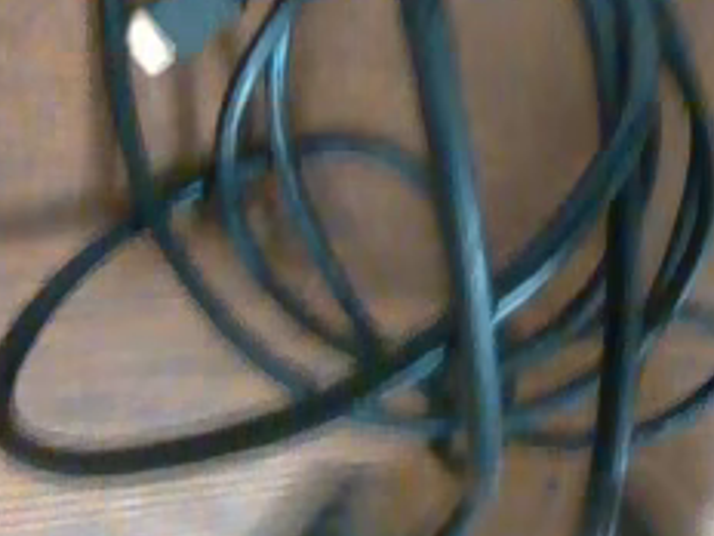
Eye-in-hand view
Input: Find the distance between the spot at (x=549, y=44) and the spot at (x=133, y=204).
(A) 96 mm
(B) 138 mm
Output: (B) 138 mm
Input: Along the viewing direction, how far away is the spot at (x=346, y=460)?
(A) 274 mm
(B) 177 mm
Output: (A) 274 mm
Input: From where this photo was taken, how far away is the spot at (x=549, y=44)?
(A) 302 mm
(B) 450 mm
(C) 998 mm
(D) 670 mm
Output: (A) 302 mm
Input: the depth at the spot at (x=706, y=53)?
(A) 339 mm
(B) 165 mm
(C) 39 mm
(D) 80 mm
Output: (A) 339 mm
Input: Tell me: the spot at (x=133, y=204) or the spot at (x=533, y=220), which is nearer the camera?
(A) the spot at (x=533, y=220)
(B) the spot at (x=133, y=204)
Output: (B) the spot at (x=133, y=204)
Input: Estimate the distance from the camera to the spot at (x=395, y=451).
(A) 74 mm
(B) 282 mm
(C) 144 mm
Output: (B) 282 mm
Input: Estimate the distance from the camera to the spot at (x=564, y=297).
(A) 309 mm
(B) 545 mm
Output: (A) 309 mm
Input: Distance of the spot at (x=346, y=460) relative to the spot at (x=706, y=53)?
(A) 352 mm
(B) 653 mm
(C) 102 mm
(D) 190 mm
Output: (D) 190 mm
